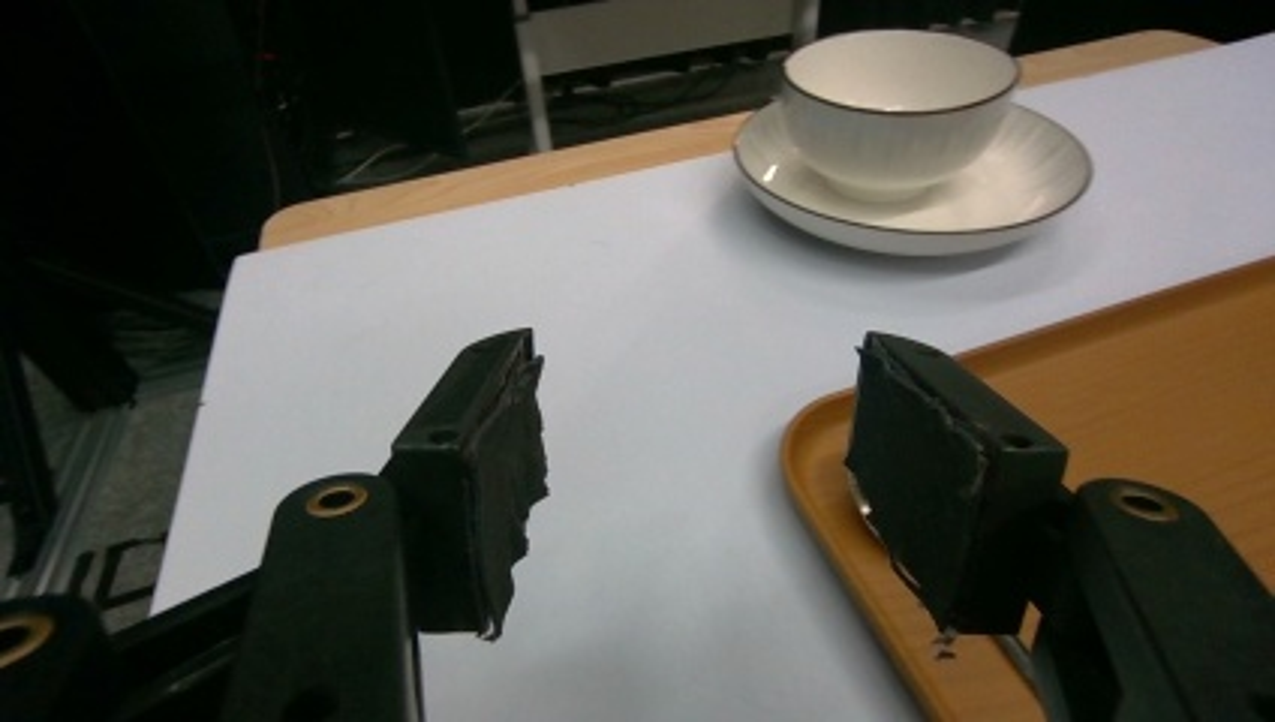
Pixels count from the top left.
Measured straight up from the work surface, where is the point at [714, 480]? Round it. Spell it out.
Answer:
Zero centimetres
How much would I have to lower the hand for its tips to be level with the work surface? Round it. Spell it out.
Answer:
Eleven centimetres
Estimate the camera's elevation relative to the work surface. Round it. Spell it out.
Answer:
Twenty centimetres
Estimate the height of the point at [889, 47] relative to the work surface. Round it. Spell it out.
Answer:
Seven centimetres
